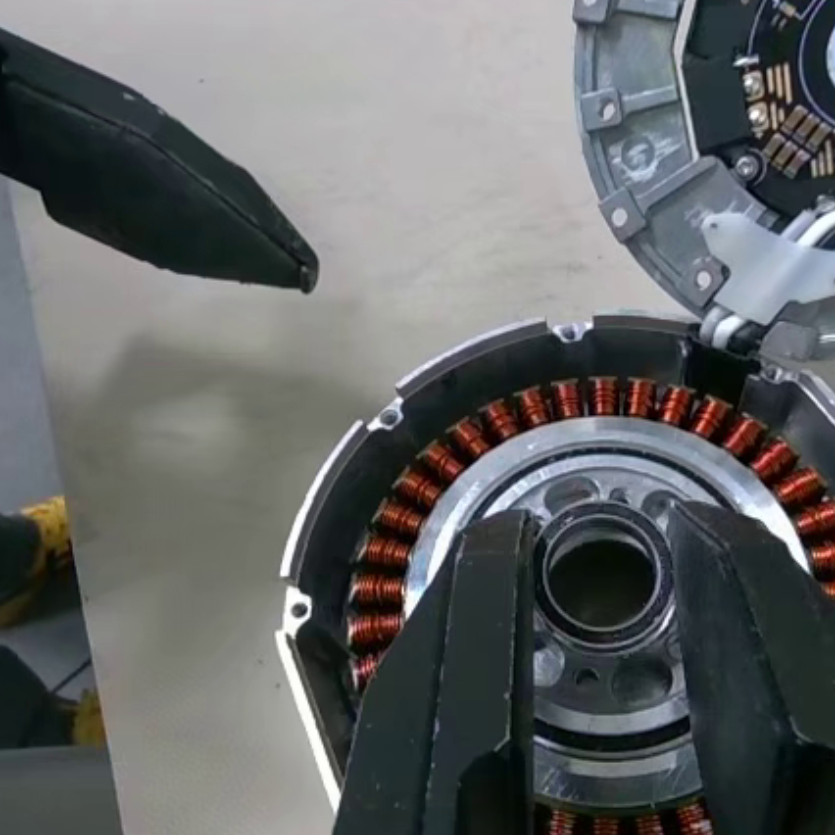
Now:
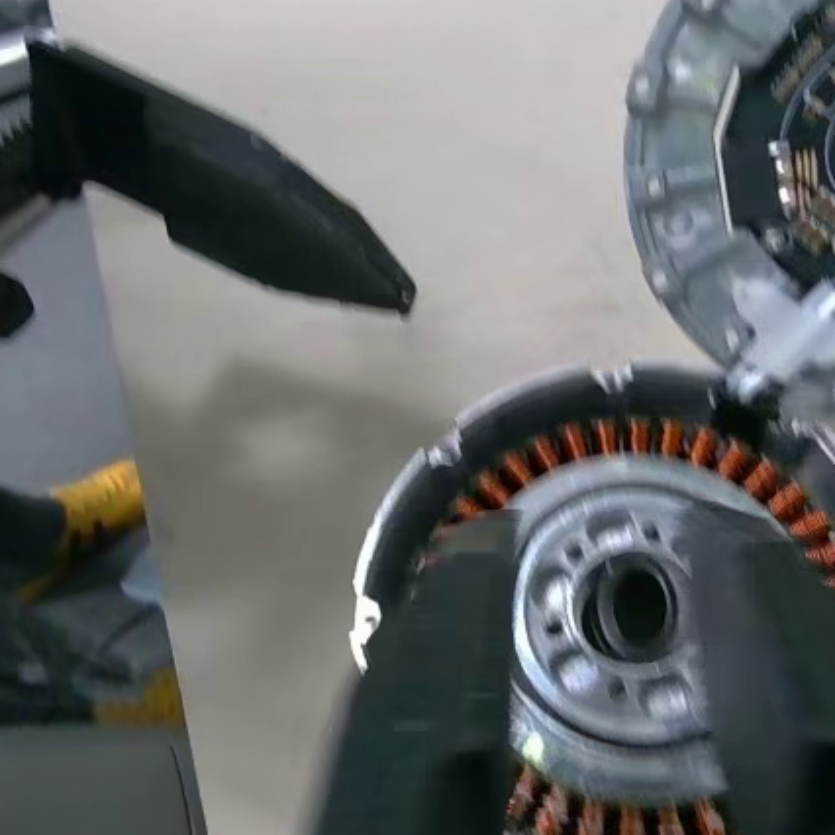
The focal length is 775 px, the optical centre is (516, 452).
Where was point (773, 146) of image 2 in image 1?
[740, 58]
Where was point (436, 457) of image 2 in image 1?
[376, 430]
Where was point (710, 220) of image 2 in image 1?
[674, 148]
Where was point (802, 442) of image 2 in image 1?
[788, 393]
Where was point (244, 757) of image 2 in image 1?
[173, 781]
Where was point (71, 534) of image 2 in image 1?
[46, 553]
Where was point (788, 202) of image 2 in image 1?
[760, 122]
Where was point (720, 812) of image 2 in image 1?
[706, 813]
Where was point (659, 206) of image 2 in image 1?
[616, 134]
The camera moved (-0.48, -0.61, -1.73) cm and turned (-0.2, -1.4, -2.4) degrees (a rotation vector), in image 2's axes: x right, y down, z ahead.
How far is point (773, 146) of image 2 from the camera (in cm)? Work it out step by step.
Same point in image 1: (740, 58)
Lens distortion: small
With the camera's turn undone = (740, 58) rotated by (0.2, 1.4, 2.4) degrees = (778, 62)
Disparity in y = 62 - 146 = -84 px
Pixels from centre = 62 - 452 = -390 px
Depth = (focal length × move down - pixels from centre × move ahead) / disparity = (775 × (-0.61) - (-390) × (-1.73)) / (-84) = (-472.75 - 674.7) / (-84) = -1147.45 / (-84) = 13.7 cm
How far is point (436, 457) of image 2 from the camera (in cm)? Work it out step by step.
Same point in image 1: (376, 430)
Lens distortion: small
With the camera's turn undone = (376, 430) rotated by (0.2, 1.4, 2.4) degrees = (397, 422)
Disparity in x = 397 - 436 = -39 px
Pixels from centre = 397 - 516 = -119 px
Depth = (focal length × move right - pixels from centre × move ahead) / disparity = (775 × (-0.48) - (-119) × (-1.73)) / (-39) = (-372 - 205.87) / (-39) = -577.87 / (-39) = 14.8 cm
